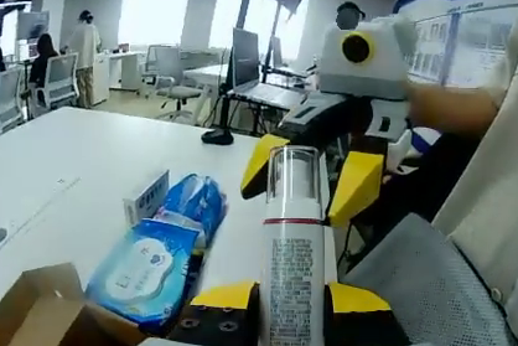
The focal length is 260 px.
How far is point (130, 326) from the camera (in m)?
0.158
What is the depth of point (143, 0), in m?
3.623
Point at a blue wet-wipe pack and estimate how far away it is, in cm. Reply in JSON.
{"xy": [138, 283], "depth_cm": 24.6}
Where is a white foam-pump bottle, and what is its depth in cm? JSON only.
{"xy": [293, 277], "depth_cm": 9.8}
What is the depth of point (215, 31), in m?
3.974
